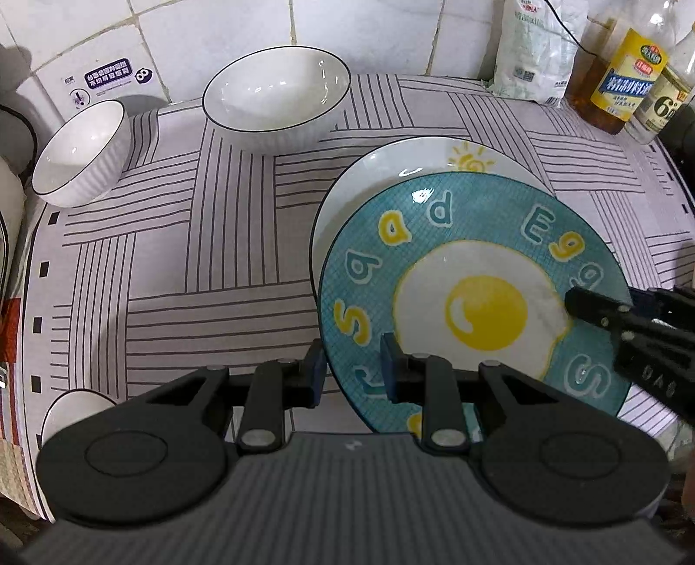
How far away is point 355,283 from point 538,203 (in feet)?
0.469

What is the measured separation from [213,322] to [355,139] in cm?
18.9

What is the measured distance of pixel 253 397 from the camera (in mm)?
76

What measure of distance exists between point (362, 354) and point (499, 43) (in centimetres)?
35.3

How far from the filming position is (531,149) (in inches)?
10.97

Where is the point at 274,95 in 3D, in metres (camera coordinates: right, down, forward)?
(-0.070, -0.159, 0.261)

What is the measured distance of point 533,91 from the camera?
0.281 metres

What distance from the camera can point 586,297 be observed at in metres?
0.161

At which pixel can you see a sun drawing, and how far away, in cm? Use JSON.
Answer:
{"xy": [473, 164], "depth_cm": 23.2}

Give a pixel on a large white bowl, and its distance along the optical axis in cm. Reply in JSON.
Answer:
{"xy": [278, 100], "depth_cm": 26.6}

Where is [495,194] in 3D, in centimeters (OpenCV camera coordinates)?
(10.3, -5.4, 21.1)

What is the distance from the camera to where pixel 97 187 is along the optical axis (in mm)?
213

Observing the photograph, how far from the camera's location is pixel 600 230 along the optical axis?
0.249 metres

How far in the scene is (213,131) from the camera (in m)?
0.273

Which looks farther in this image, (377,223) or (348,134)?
(348,134)

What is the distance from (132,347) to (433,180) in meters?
0.250

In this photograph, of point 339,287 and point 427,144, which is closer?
point 339,287

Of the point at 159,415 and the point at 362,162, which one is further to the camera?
the point at 362,162

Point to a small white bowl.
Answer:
(81,152)

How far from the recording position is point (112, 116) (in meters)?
0.229
